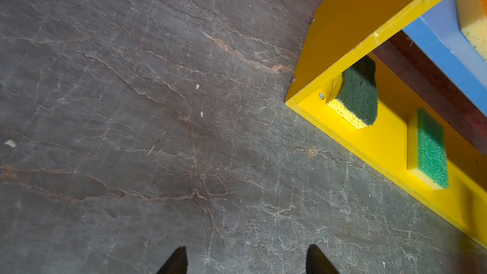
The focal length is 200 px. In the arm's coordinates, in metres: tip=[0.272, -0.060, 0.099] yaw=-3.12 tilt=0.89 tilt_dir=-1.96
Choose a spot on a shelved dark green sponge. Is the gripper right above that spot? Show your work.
Shelved dark green sponge: pixel (353, 100)
Where the gripper would land: (197, 239)
Offset right in the picture ≈ 0.187 m
Offset up in the picture ≈ 0.151 m
Picture right, in the arm's axes = (cos(yaw), sin(yaw)) = (cos(-3.12), sin(-3.12)) = (-1.000, -0.022)
Picture up, in the arm's axes = (-sin(yaw), cos(yaw)) = (0.022, -1.000)
Move = offset right × picture right + offset up × picture up = 0.187 × (-1.000, -0.022) + 0.151 × (0.022, -1.000) = (-0.184, -0.155) m
Goal = tip + move = (0.272, -0.060) + (-0.184, -0.155) = (0.088, -0.215) m
Length of the move = √((-0.184)² + (-0.155)²) = 0.241 m
Lined up (within 0.02 m)? 0.241 ≥ 0.02, so no
